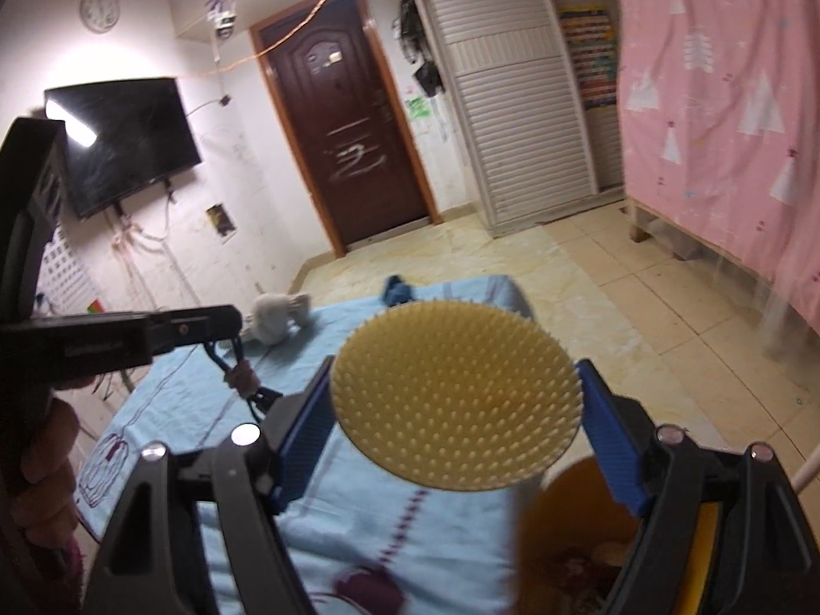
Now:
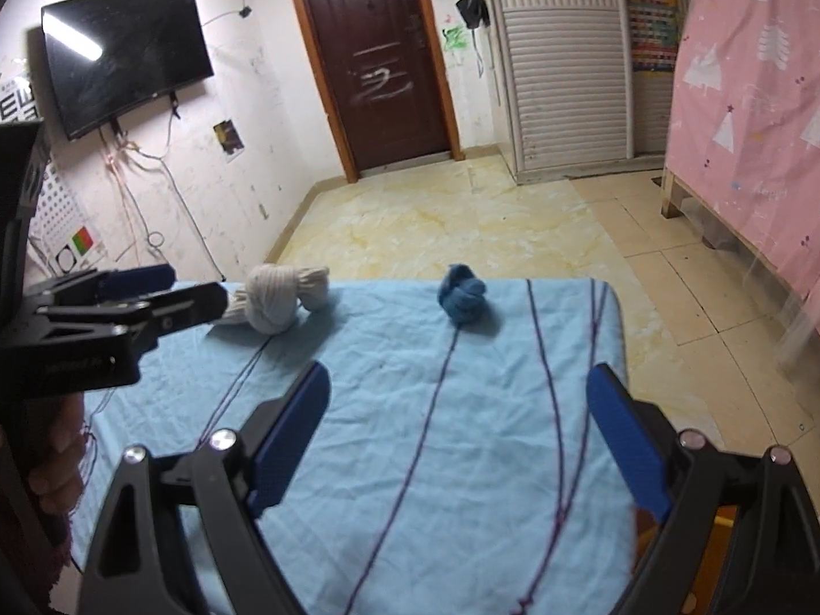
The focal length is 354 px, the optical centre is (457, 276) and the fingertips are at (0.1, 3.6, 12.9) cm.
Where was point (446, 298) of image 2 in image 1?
[386, 298]
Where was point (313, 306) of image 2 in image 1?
[301, 323]
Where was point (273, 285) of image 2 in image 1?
[271, 304]
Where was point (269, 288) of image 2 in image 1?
[269, 306]
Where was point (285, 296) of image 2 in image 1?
[280, 312]
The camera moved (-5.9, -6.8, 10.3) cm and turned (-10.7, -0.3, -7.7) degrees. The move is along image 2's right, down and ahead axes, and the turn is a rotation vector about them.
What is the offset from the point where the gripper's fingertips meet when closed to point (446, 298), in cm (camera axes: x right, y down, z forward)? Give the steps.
In image 1: (386, 298)
Lens distortion: small
With the camera's turn undone = (386, 298) rotated by (10.7, 0.3, 7.7) degrees = (389, 222)
Shift in y = 222 - 298 = -76 px
Pixels from centre = 222 - 276 = -54 px
Depth = (focal length · move down - pixels from centre · move ahead) / shift = (354 · (-6.8) - (-54) · 10.3) / (-76) = (-2407.2 - (-556.2)) / (-76) = -1851 / (-76) = 24.4 cm
Right of the camera = (x - centre x) · depth / focal length = (446 - 457) · 24.4 / 354 = -0.8 cm
Down from the camera = (y - centre y) · depth / focal length = (298 - 276) · 24.4 / 354 = 1.5 cm
From the fingertips = (right, down, depth) - fingertips = (-0.8, 1.5, 24.4) - (0.1, 3.6, 12.9) = (-0.9, -2.1, 11.5) cm
Would closing now pinch that exact spot? no
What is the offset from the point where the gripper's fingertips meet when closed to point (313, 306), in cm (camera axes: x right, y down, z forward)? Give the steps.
In image 1: (301, 323)
Lens distortion: small
With the camera's turn undone = (301, 323) rotated by (10.7, 0.3, 7.7) degrees = (303, 236)
Shift in y = 236 - 306 = -70 px
Pixels from centre = 236 - 276 = -40 px
Depth = (focal length · move down - pixels from centre · move ahead) / shift = (354 · (-6.8) - (-40) · 10.3) / (-70) = (-2407.2 - (-412)) / (-70) = -1995.2 / (-70) = 28.5 cm
Right of the camera ≈ -12.3 cm
Down from the camera ≈ 2.6 cm
From the fingertips = (right, down, depth) - fingertips = (-12.3, 2.6, 28.5) - (0.1, 3.6, 12.9) = (-12.4, -1.0, 15.6) cm
Would closing now pinch that exact spot? no
